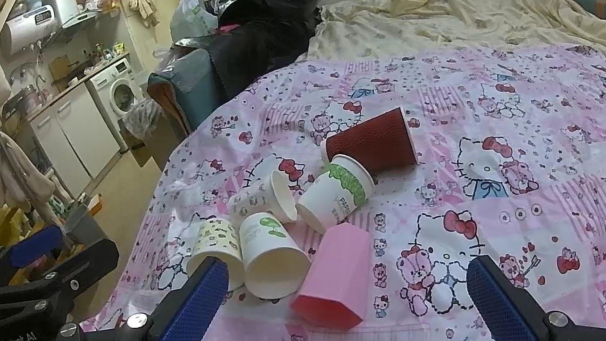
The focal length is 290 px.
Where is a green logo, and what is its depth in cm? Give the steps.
Position in the image: (341, 174)
Opposite edges: (331, 163), (364, 201)
Size in the image = sqrt((364 - 331)**2 + (201 - 163)**2) = 50 px
Physical size ~ 6.3 cm
Distance from the camera = focal length * physical size / size in the image = 290 * 6.3 / 50 = 36.5 cm
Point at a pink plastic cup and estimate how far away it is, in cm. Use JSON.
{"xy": [331, 299], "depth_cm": 22.5}
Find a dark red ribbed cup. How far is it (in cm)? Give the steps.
Position in the image: (381, 144)
Opposite edges: (324, 162), (410, 135)
Size in the image = sqrt((410 - 324)**2 + (162 - 135)**2) = 90 px
Physical size ~ 12.7 cm
Distance from the camera = focal length * physical size / size in the image = 290 * 12.7 / 90 = 40.9 cm
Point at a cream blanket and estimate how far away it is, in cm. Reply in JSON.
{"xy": [501, 8], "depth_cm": 106.8}
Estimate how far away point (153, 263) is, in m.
0.347
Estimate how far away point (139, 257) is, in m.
0.381
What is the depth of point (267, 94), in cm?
64.6
